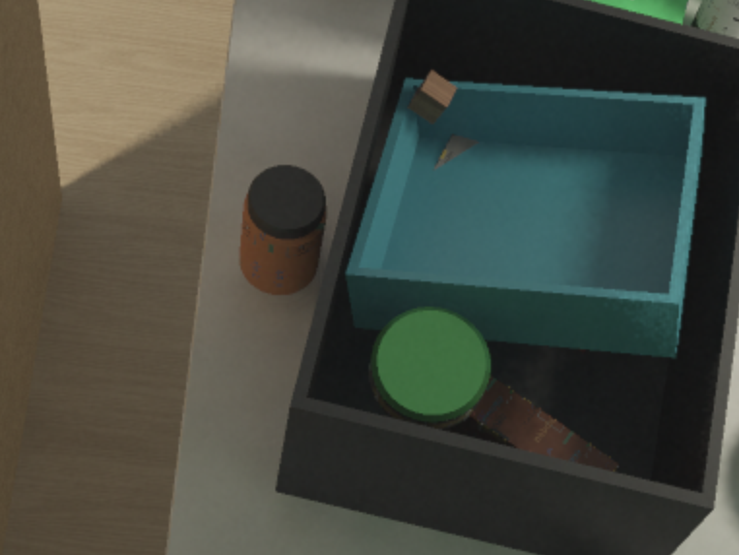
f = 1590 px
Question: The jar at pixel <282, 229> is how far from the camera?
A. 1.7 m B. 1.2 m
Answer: B

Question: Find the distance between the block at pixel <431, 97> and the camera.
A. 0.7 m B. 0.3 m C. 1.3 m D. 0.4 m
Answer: C

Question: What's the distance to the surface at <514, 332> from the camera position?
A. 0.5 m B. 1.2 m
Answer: B

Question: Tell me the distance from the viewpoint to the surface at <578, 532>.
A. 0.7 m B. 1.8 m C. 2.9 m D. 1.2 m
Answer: D

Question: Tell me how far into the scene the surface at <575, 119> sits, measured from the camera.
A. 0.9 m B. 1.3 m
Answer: B

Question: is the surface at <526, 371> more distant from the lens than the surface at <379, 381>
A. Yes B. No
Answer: A

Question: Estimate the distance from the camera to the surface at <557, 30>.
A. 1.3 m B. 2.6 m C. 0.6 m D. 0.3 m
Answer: A

